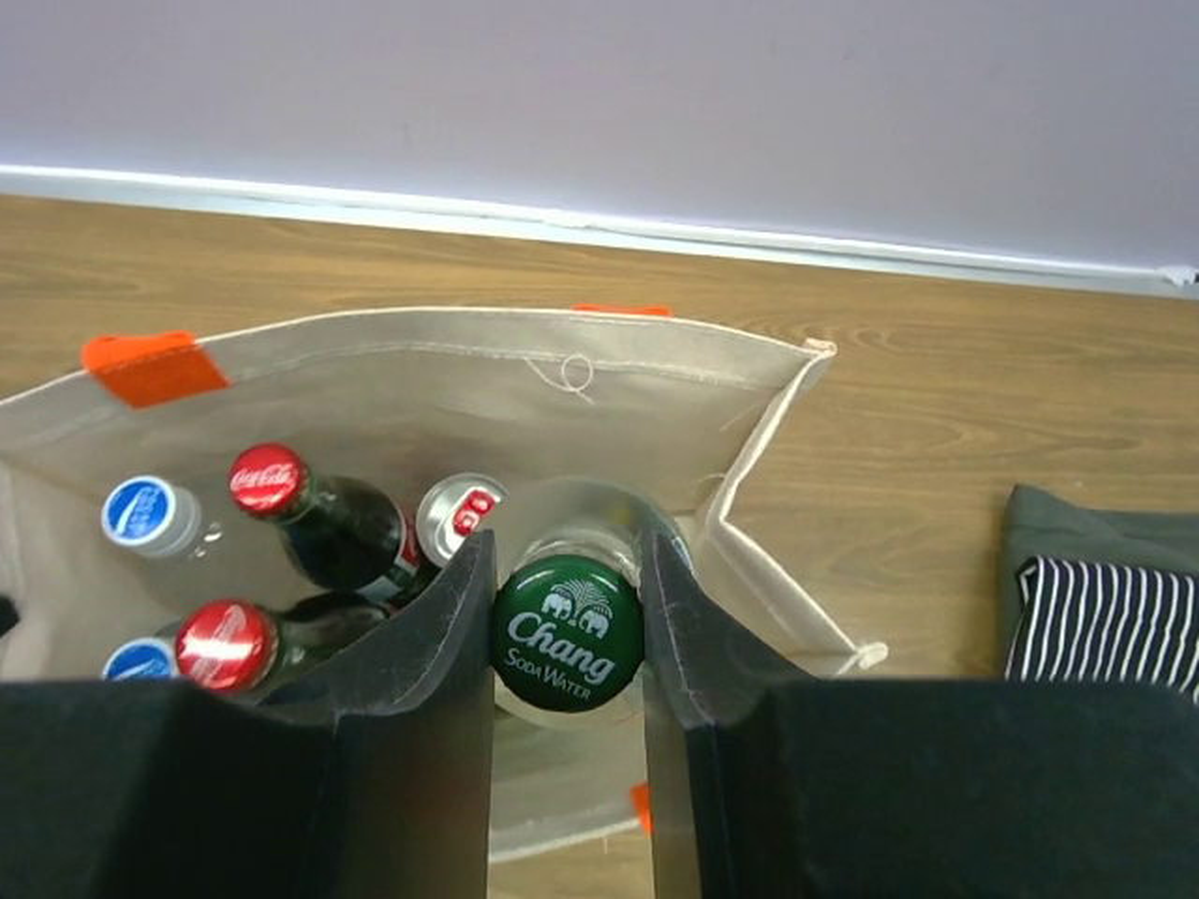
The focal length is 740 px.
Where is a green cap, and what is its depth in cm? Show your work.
Location: (592, 628)
Edge pixels: (491, 633), (643, 633)
Span in the image = 643 - 491 = 152 px
Physical span ~ 1.9 cm
Depth = focal length * physical span / span in the image = 740 * 1.9 / 152 = 9.2 cm
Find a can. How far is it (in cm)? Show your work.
Location: (452, 510)
Edge pixels: (422, 544), (482, 475)
Span in the image = sqrt((482 - 422)**2 + (544 - 475)**2) = 91 px
Physical span ~ 4.6 cm
Depth = focal length * physical span / span in the image = 740 * 4.6 / 91 = 37.4 cm
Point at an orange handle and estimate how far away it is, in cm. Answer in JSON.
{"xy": [147, 369], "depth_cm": 26.8}
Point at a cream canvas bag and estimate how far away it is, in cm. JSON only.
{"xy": [394, 397], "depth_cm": 34.7}
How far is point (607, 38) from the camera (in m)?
0.44
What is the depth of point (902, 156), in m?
0.51
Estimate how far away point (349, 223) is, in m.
0.58
